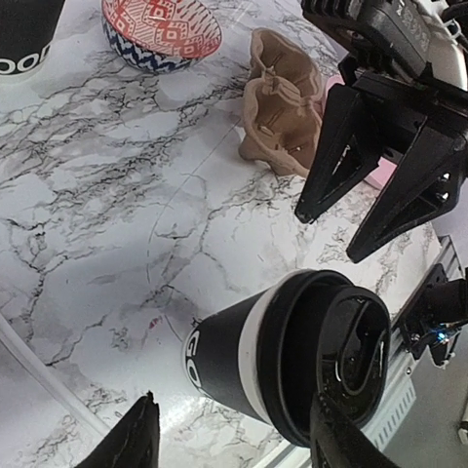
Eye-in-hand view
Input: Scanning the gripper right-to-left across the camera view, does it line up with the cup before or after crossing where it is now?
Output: After.
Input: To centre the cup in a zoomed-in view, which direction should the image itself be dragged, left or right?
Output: Right.
